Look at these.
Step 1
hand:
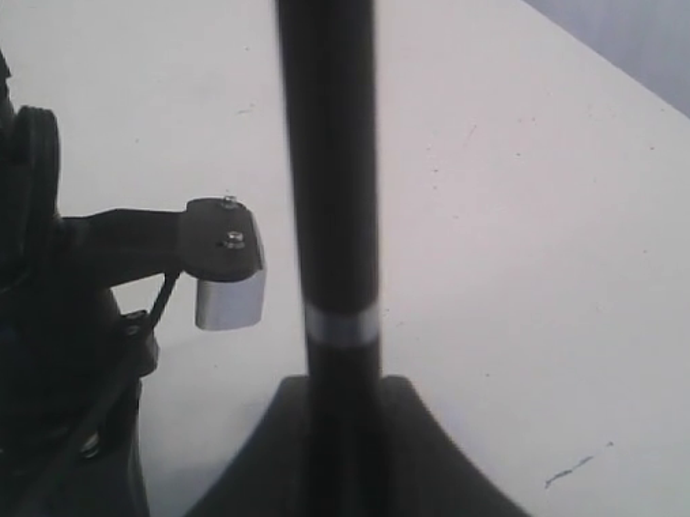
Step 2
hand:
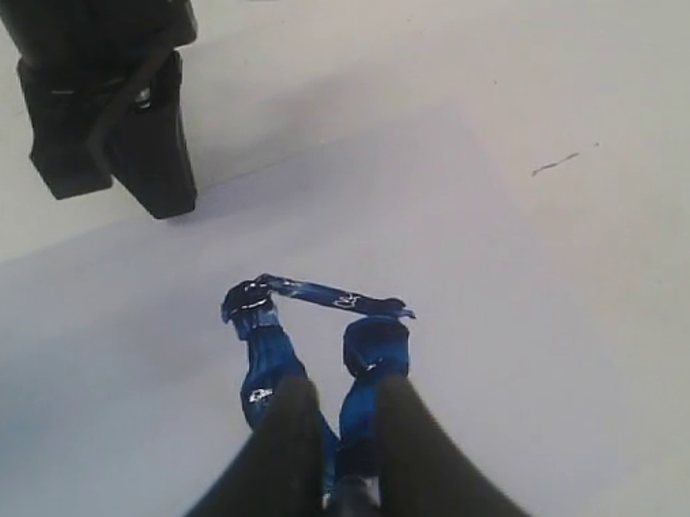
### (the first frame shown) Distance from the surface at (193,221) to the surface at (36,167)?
I'd say 6.3 centimeters.

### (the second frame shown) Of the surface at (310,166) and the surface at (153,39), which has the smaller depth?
The surface at (153,39) sits closer.

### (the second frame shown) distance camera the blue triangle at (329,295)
Maybe 33.9 centimeters.

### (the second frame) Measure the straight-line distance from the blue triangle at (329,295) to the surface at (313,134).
About 9.7 centimeters apart.

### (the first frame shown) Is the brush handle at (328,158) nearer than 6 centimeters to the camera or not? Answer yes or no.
No.

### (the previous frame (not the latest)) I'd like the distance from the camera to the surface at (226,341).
About 37.2 centimeters from the camera.

